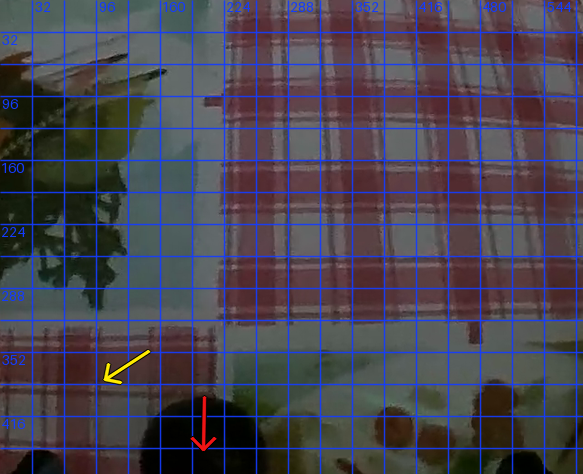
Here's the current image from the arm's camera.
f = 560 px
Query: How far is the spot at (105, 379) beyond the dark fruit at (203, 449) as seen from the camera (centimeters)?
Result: 2.3
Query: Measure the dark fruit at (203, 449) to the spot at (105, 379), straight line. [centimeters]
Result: 3.6
